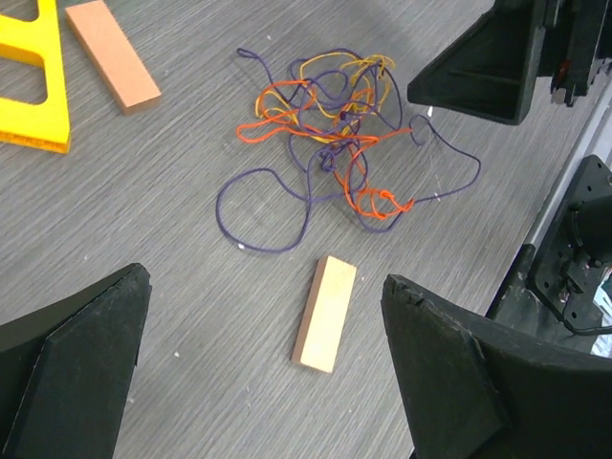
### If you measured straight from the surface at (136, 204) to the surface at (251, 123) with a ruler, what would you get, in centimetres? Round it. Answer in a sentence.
The distance from the surface at (136, 204) to the surface at (251, 123) is 10 cm.

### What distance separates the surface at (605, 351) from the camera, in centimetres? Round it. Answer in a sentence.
The range from the camera to the surface at (605, 351) is 41 cm.

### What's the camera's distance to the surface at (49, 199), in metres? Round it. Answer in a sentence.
Along the camera's viewing axis, the surface at (49, 199) is 0.23 m out.

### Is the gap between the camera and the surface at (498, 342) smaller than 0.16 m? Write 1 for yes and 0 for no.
1

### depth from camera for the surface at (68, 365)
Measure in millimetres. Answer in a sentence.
Seen from the camera, the surface at (68, 365) lies at a depth of 86 mm.

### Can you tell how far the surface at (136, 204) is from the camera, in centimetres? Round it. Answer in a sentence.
The range from the camera to the surface at (136, 204) is 25 cm.

